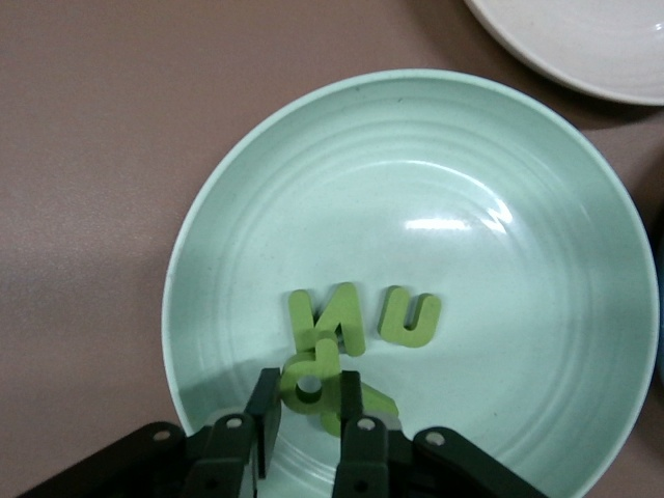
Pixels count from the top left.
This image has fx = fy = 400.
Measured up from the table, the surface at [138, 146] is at 0.0 centimeters.
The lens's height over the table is 18.1 centimeters.
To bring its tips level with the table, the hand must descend 1.9 centimeters.
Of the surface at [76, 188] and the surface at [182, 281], the surface at [182, 281] is higher.
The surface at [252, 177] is 1.8 centimeters above the table.
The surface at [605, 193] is 2.1 centimeters above the table.
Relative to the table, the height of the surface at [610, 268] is 1.7 centimeters.
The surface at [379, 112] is 1.8 centimeters above the table.
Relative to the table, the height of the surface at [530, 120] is 2.2 centimeters.
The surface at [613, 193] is 2.2 centimeters above the table.
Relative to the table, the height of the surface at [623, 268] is 1.8 centimeters.
